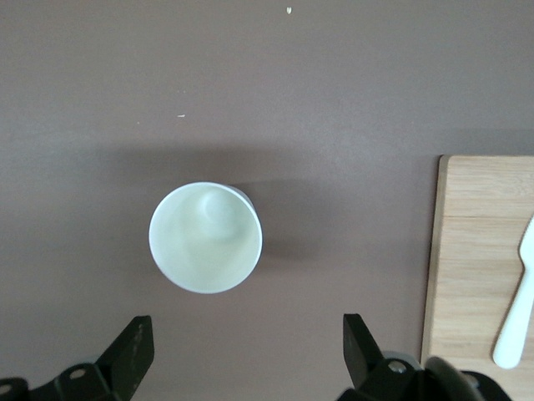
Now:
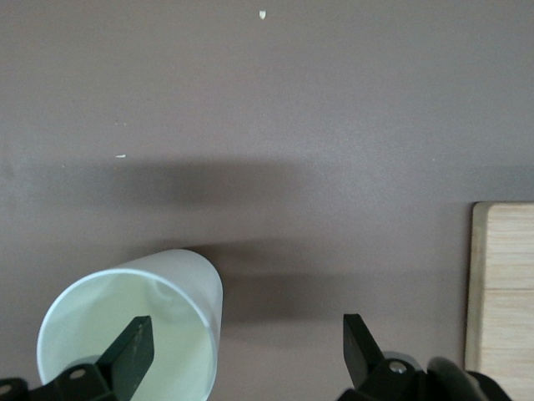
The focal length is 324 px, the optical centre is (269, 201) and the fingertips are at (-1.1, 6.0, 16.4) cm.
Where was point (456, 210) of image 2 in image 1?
[427, 161]
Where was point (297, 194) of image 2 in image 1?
[311, 146]
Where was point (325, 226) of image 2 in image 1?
[331, 171]
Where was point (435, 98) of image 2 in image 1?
[416, 76]
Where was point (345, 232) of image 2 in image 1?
[345, 175]
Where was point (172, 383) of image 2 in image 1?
[224, 269]
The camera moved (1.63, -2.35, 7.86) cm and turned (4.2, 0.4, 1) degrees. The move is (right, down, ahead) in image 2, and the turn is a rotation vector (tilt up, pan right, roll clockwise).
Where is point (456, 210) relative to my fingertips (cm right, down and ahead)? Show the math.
Same point in image 1: (427, 161)
Lens distortion: small
Corrected for the turn = (427, 161) rotated by (-4.2, -0.4, -1) degrees = (423, 182)
Parallax in x = 423 - 456 = -33 px
Pixels from centre = 423 - 269 = 154 px
Depth = (focal length * move right - pixels from centre * move ahead) / parallax = (324 * 1.63 - 154 * 7.86) / (-33) = (528.12 - 1210.44) / (-33) = -682.32 / (-33) = 20.7 cm
Right of the camera ≈ 12.1 cm
Down from the camera ≈ 0.6 cm
Offset = (right, down, depth) - fingertips = (12.1, 0.6, 20.7) - (-1.1, 6.0, 16.4) = (13.2, -5.4, 4.3) cm
Would the fingertips close on that exact spot? no
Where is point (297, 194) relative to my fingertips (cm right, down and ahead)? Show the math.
Same point in image 1: (311, 146)
Lens distortion: small
Corrected for the turn = (311, 146) rotated by (-4.2, -0.4, -1) degrees = (308, 170)
Parallax in y = 170 - 194 = -24 px
Pixels from centre = 170 - 201 = -31 px
Depth = (focal length * move down - pixels from centre * move ahead) / parallax = (324 * (-2.35) - (-31) * 7.86) / (-24) = (-761.4 - (-243.66)) / (-24) = -517.74 / (-24) = 21.6 cm
Right of the camera = (x - centre x) * depth / focal length = (297 - 269) * 21.6 / 324 = 1.9 cm
Down from the camera = (y - centre y) * depth / focal length = (194 - 201) * 21.6 / 324 = -0.5 cm
Offset = (right, down, depth) - fingertips = (1.9, -0.5, 21.6) - (-1.1, 6.0, 16.4) = (3.0, -6.5, 5.2) cm
Would the fingertips close on that exact spot? no
